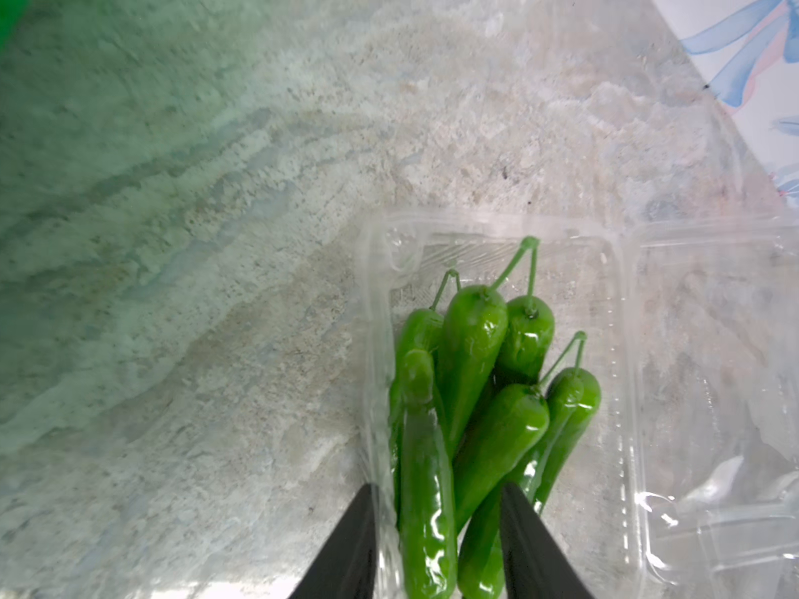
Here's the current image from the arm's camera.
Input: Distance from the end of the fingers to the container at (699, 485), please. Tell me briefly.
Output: About 31.8 centimeters straight-line.
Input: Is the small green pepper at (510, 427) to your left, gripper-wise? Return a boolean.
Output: false
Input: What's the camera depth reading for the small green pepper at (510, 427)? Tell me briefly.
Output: Approximately 12.4 centimeters.
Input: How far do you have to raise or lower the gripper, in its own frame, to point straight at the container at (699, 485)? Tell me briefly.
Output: Shift 17.8 centimeters down.
